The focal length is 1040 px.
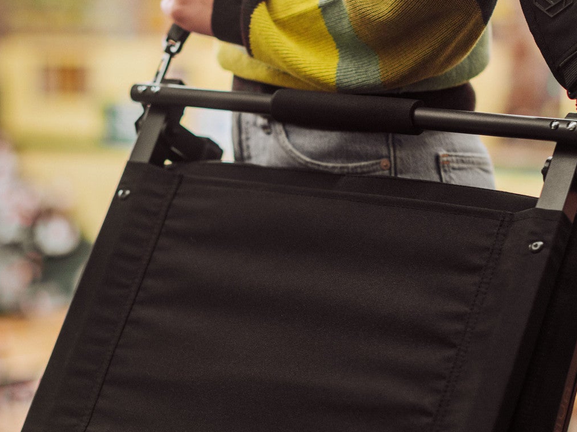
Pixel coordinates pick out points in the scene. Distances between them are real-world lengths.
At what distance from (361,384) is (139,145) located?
0.39 m

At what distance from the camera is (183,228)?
3.56 ft

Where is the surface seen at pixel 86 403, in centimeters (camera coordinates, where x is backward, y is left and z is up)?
(-106, 21, -19)

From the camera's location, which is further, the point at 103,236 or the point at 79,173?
the point at 79,173

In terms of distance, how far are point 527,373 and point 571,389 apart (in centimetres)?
7

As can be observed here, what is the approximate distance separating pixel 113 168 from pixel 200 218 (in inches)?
664

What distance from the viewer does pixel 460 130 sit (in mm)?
997

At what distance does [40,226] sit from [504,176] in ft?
26.1

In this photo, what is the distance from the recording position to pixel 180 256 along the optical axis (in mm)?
1077

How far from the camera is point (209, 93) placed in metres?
1.12

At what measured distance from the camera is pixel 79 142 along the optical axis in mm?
17792

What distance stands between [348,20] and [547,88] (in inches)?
451

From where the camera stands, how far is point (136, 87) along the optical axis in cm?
121

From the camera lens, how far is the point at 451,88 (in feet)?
3.74

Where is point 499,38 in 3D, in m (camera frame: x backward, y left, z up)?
(-12.68, -2.55, 2.14)

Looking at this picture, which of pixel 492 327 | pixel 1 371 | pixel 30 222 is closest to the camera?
pixel 492 327

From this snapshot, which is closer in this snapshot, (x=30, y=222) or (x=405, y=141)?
(x=405, y=141)

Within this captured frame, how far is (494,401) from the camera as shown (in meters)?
0.87

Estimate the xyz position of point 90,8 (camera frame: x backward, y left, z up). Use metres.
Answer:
(-17.39, 3.25, 3.40)

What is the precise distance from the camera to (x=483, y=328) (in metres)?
0.91

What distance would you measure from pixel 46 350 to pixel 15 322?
1.33 meters

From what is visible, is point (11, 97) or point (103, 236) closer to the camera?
point (103, 236)

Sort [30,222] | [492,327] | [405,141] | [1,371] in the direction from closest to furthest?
[492,327] → [405,141] → [1,371] → [30,222]
